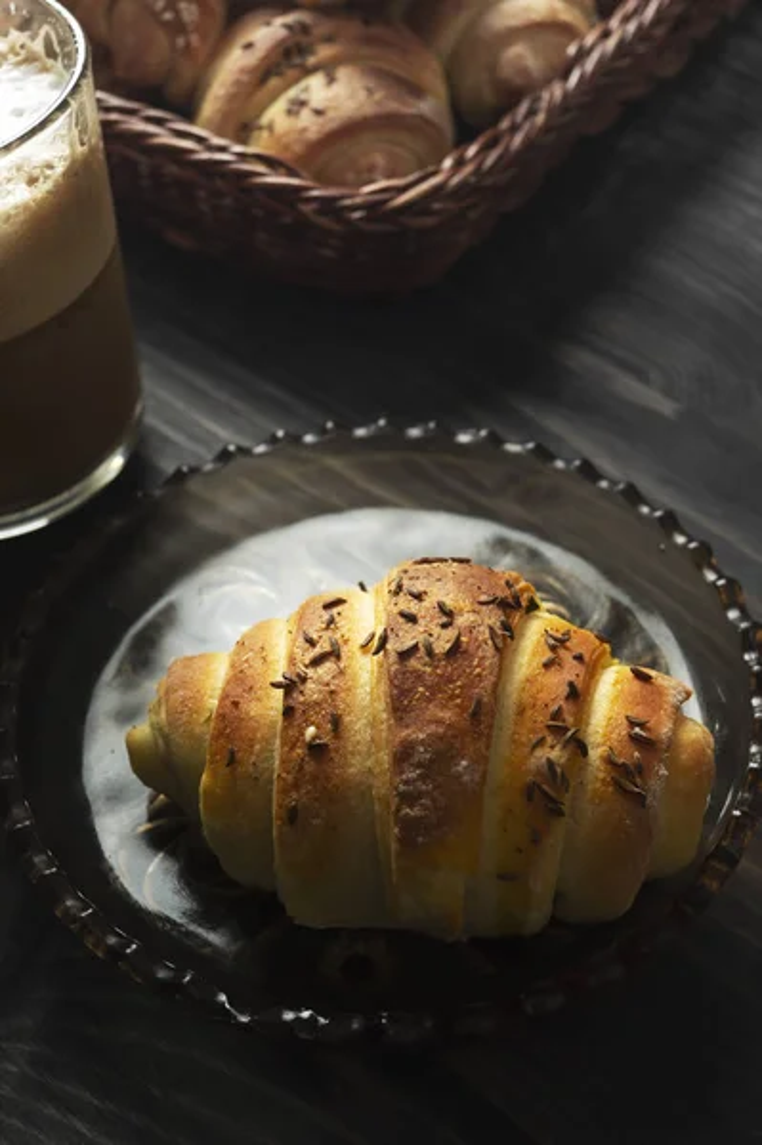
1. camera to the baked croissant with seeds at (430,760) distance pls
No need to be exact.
The image puts the baked croissant with seeds at (430,760) at a depth of 45 cm.
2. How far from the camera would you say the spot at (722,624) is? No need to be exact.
The distance between the lens and the spot at (722,624) is 53 cm.
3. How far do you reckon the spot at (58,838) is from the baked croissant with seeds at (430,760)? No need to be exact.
Measured in 3D, the distance from the spot at (58,838) to the baked croissant with seeds at (430,760) is 10 cm.
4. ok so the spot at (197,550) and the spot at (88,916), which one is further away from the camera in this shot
Of the two, the spot at (197,550) and the spot at (88,916), the farther is the spot at (197,550).
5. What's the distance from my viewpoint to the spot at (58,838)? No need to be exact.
The distance between the lens and the spot at (58,838) is 50 cm.
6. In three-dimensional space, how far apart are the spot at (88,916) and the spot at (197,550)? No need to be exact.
The distance separating the spot at (88,916) and the spot at (197,550) is roughly 12 cm.
